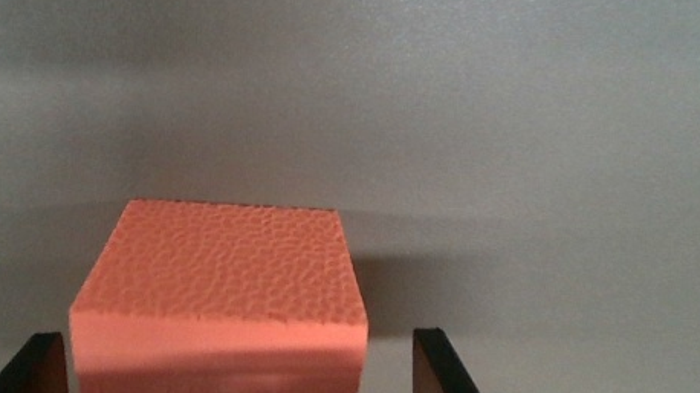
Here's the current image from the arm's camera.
Query: How far away from the viewer does the orange block at (219,361) sit? (Unit: inches) Leave out the unit.
Result: 4.8
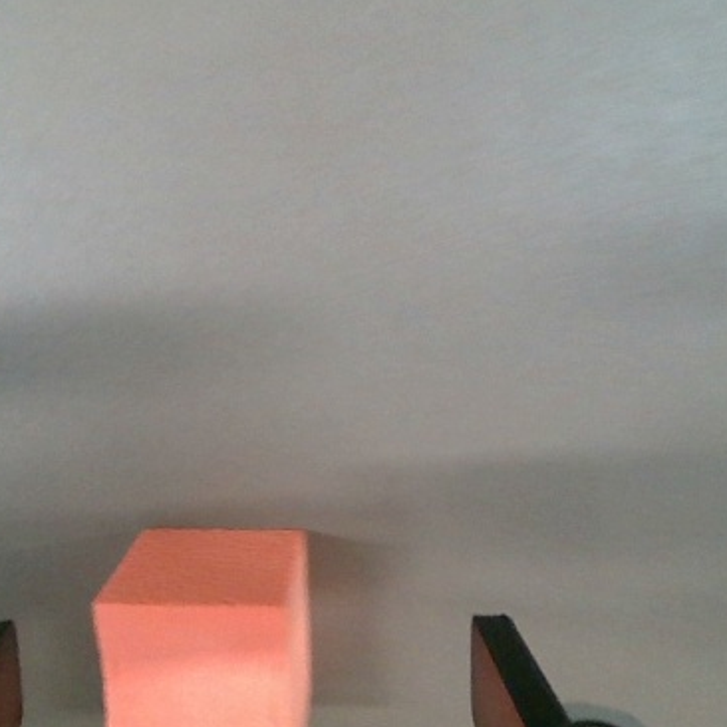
Query: How far away from the viewer does the orange block at (207,664) sit? (Unit: inches) Leave out the unit.
Result: 8.7
